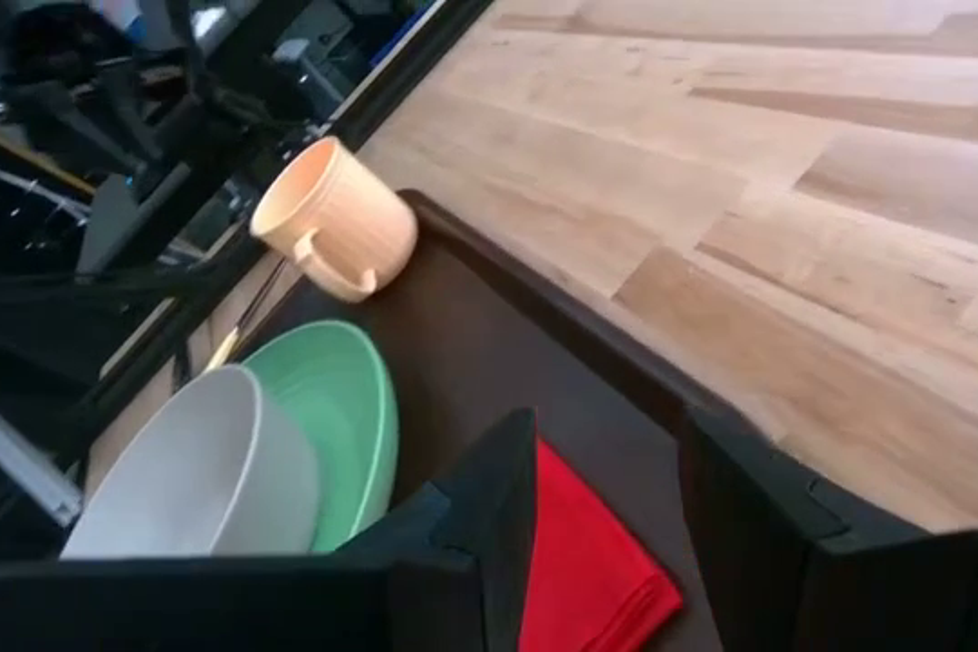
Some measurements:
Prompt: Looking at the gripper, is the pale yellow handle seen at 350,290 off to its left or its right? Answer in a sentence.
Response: Horizontally, the pale yellow handle seen at 350,290 is offset from the gripper to the left.

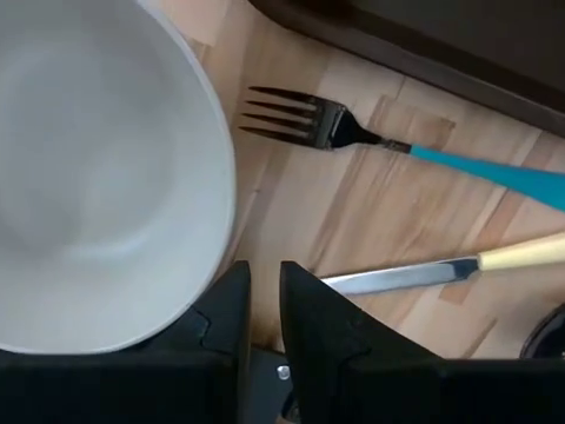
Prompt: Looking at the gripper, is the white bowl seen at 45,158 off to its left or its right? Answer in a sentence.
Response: Horizontally, the white bowl seen at 45,158 is offset from the gripper to the left.

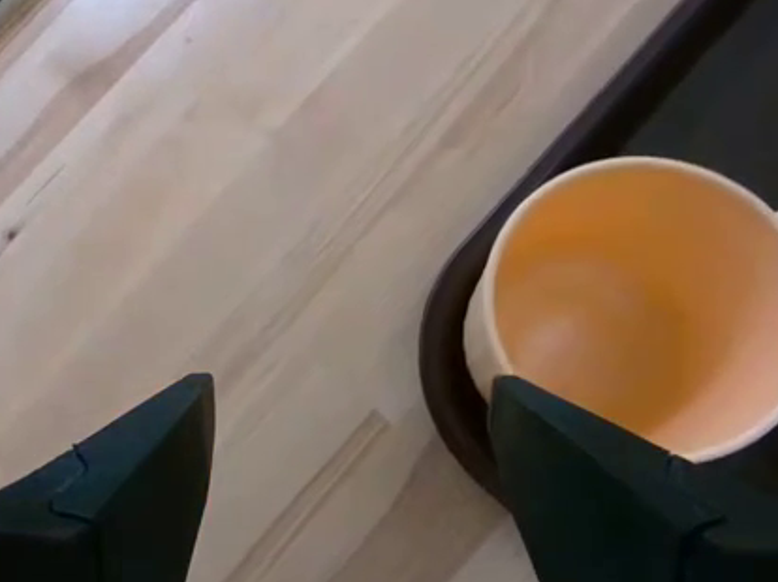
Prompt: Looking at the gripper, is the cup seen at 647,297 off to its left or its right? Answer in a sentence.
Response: Horizontally, the cup seen at 647,297 is offset from the gripper to the right.

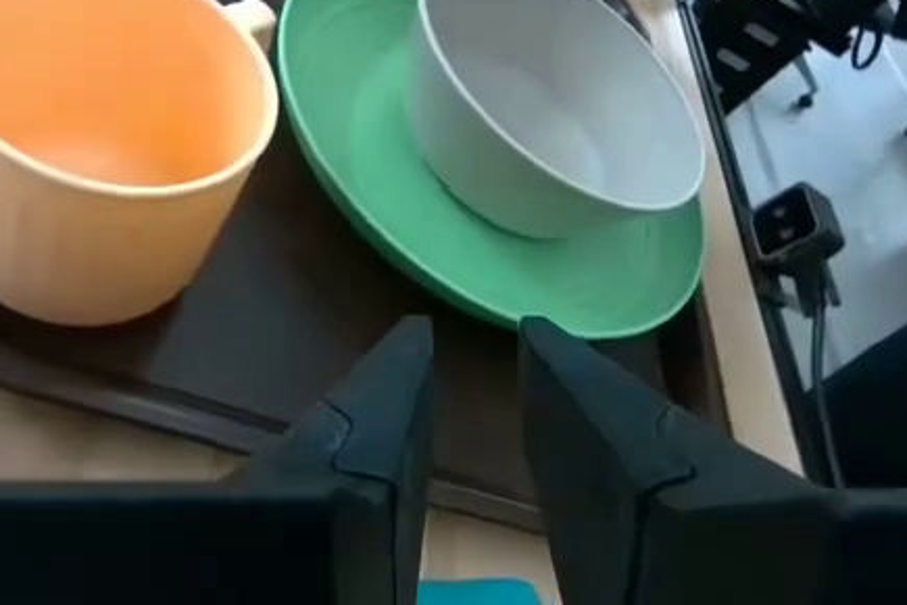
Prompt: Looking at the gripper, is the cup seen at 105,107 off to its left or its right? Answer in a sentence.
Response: Horizontally, the cup seen at 105,107 is offset from the gripper to the left.

